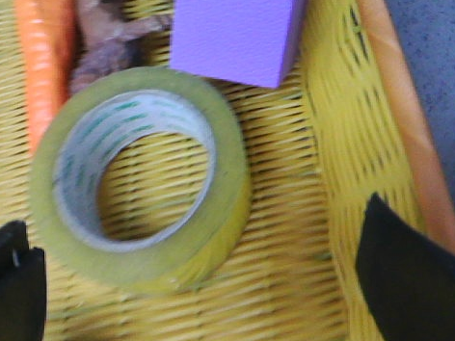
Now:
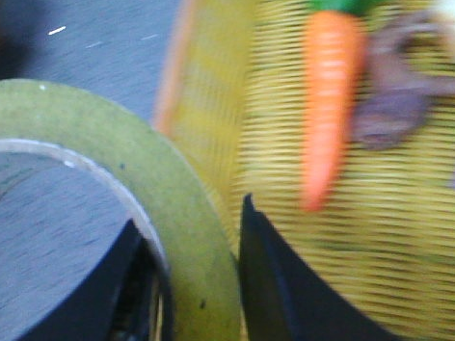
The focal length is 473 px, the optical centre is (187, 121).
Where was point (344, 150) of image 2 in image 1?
hidden
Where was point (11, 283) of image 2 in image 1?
out of view
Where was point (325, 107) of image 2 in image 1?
[37, 82]
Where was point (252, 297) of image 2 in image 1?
on the gripper
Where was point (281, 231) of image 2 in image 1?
[26, 227]
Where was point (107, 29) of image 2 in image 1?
out of view
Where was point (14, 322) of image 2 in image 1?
out of view
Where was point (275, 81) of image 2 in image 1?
[9, 67]
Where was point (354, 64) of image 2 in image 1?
[64, 29]
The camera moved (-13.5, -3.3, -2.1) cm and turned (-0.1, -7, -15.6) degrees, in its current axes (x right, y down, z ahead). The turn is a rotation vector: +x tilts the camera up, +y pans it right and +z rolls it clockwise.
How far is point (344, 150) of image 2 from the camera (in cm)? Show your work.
In image 1: hidden, so can't triangulate
Depth by eye: about 32.7 cm
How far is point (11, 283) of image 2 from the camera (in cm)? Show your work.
In image 1: out of view, so can't triangulate
Depth by eye: about 34.0 cm
